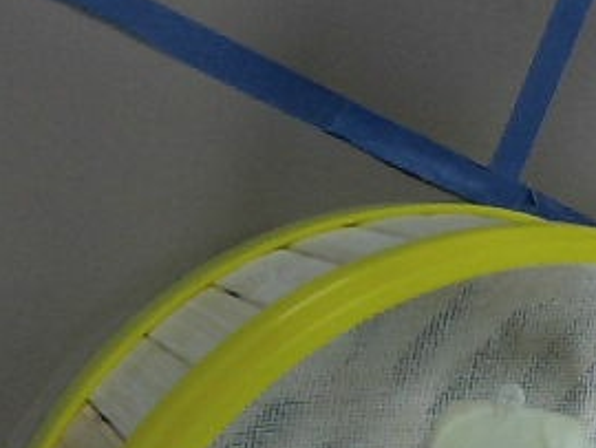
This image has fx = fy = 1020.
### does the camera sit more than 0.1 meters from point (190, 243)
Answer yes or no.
Yes

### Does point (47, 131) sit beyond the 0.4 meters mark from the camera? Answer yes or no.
No

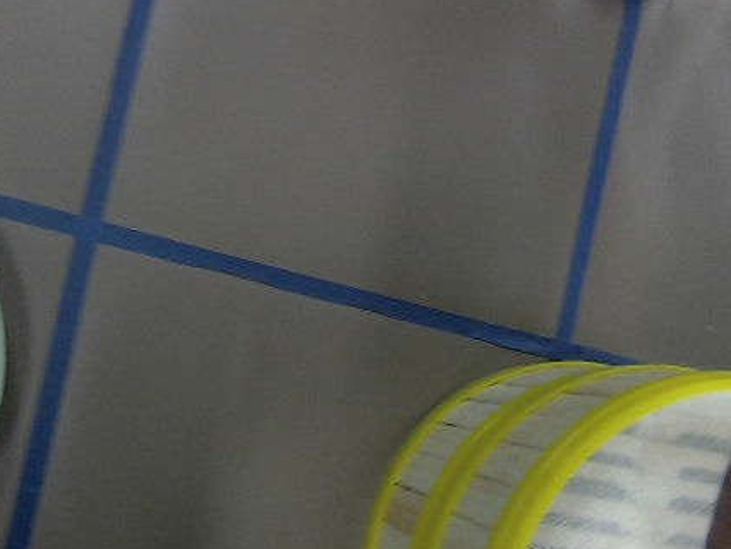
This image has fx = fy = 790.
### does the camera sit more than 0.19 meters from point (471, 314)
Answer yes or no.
Yes

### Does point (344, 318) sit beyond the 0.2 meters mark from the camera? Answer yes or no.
Yes

